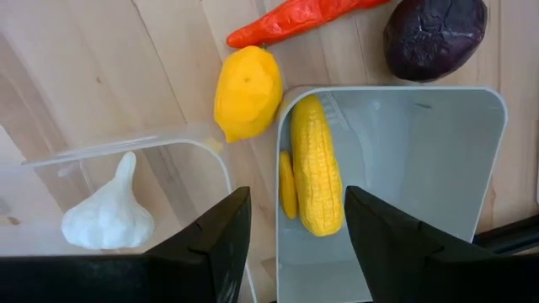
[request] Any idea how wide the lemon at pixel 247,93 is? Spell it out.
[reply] Five centimetres.
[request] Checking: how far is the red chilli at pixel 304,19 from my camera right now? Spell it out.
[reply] Eighteen centimetres.
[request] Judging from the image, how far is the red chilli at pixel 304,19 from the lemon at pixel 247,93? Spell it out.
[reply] Six centimetres.
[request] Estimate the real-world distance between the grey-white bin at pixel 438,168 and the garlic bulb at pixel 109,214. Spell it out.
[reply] Twenty-four centimetres.
